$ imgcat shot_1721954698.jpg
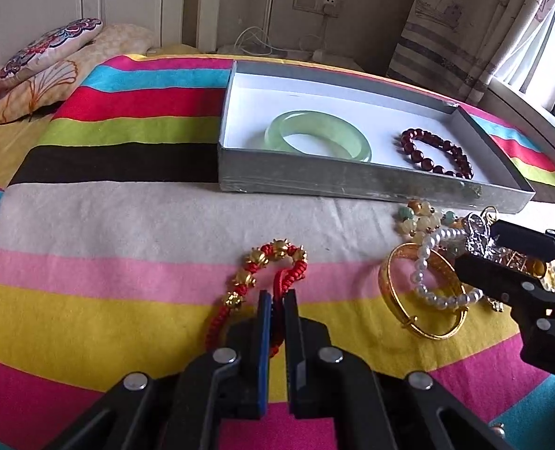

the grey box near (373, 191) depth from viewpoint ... 18.3 centimetres
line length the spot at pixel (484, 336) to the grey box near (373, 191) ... 12.0 centimetres
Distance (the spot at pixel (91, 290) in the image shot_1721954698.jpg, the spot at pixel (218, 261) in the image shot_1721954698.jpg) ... 6.9 centimetres
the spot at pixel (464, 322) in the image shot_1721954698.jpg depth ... 13.7 centimetres
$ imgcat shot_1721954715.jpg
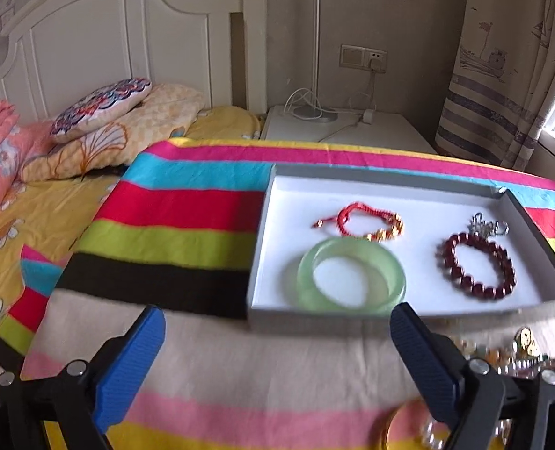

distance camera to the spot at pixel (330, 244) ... 21.1 centimetres
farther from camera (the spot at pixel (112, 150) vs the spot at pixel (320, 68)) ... The spot at pixel (320, 68)
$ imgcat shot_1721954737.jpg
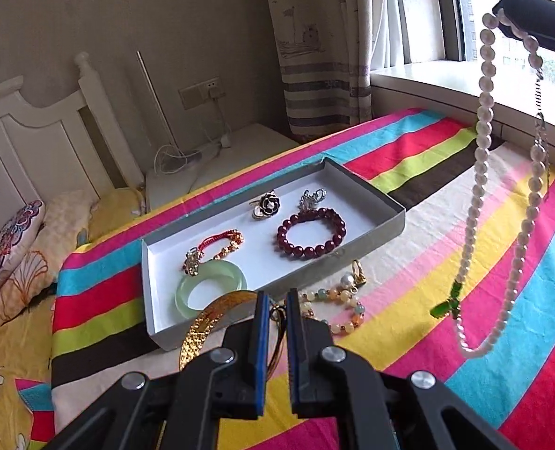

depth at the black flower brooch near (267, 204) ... 37.4 centimetres
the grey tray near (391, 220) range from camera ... 28.3 centimetres
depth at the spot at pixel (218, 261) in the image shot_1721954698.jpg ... 14.4 centimetres
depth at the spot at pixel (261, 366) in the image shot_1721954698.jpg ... 7.6 centimetres
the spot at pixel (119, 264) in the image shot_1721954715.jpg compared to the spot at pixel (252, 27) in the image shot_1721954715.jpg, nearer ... The spot at pixel (119, 264) in the image shot_1721954715.jpg
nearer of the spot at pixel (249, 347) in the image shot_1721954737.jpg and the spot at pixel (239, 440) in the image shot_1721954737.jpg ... The spot at pixel (249, 347) in the image shot_1721954737.jpg
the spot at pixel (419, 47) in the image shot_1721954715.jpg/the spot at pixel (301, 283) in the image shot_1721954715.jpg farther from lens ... The spot at pixel (419, 47) in the image shot_1721954715.jpg
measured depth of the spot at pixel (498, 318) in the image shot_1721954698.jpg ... 14.0 centimetres
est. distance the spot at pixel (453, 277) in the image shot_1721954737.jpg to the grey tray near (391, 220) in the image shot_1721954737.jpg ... 8.9 centimetres
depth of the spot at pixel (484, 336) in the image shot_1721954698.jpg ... 13.2 centimetres
